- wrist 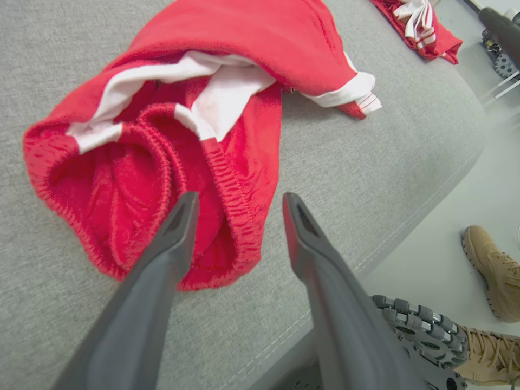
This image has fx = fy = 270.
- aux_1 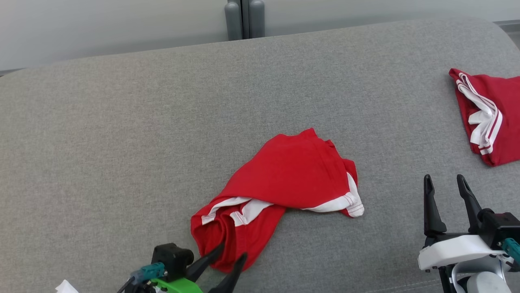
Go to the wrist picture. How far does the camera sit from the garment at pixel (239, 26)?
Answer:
141 mm
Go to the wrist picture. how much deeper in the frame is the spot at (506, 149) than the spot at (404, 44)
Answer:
1052 mm
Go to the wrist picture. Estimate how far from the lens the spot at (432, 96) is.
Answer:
376 mm
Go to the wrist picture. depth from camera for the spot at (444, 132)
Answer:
359 mm
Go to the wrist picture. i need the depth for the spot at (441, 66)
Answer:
449 mm
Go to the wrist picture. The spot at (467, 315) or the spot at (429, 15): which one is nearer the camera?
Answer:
the spot at (429, 15)
